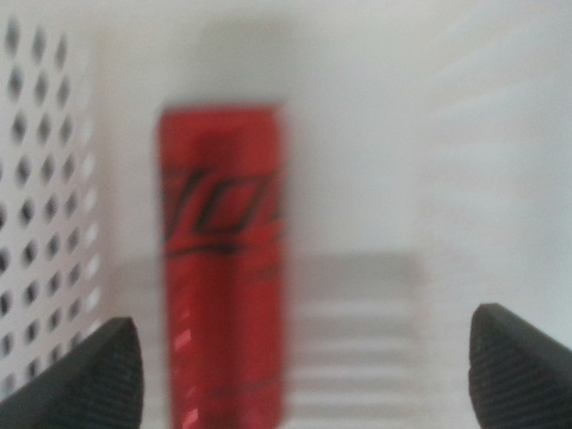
The distance from the camera to the surface at (379, 23) is 9.2 in.
Comparing the surface at (441, 225) and the surface at (168, 321), the smaller distance from the camera belongs to the surface at (168, 321).
Of the surface at (222, 330) and the surface at (552, 410), nearest the camera position is the surface at (552, 410).
The estimated distance from the surface at (379, 23) to the red can seen at (219, 257) is 4.8 in.
Looking at the surface at (142, 387) and the surface at (200, 377), the one further back is the surface at (200, 377).
Judging by eye, the red can seen at (219, 257) is 7.7 in from the camera.
